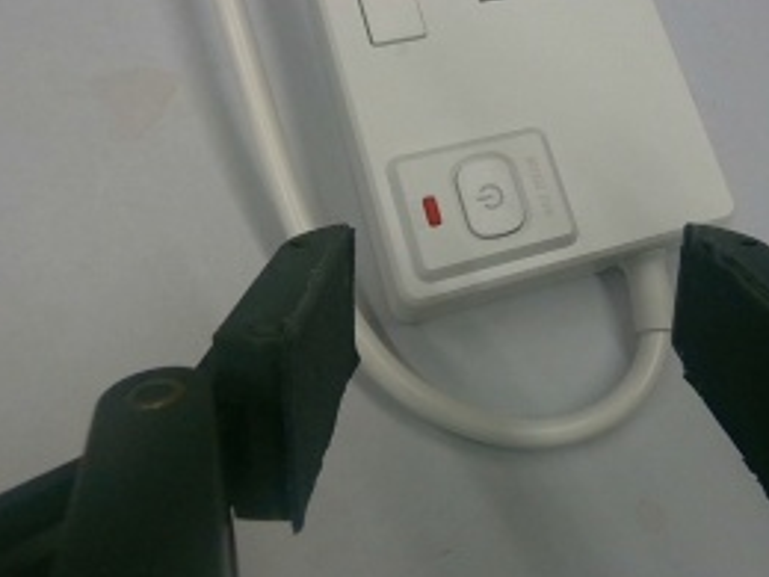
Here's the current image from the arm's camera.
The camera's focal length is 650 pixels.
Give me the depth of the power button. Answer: The depth is 14.6 cm.
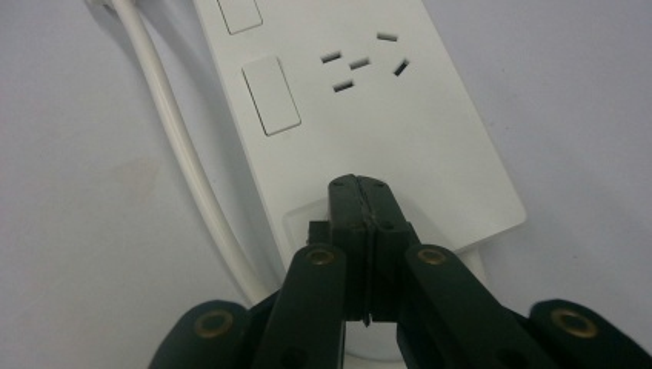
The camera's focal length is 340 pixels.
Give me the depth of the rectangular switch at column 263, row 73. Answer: The depth is 12.5 cm.
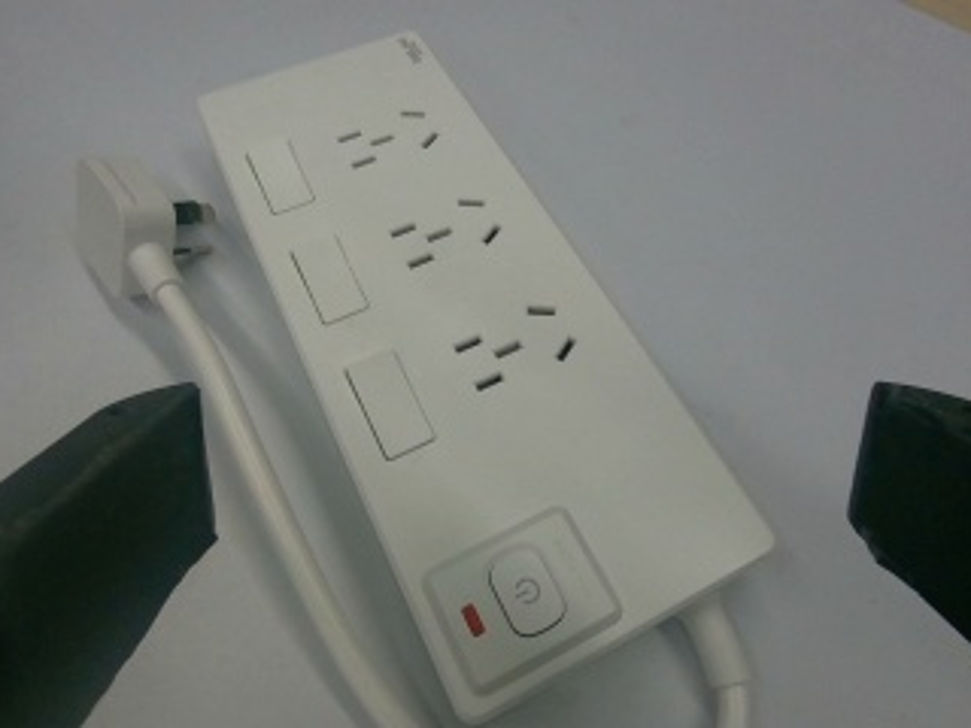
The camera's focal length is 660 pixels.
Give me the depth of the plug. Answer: The depth is 18.8 cm.
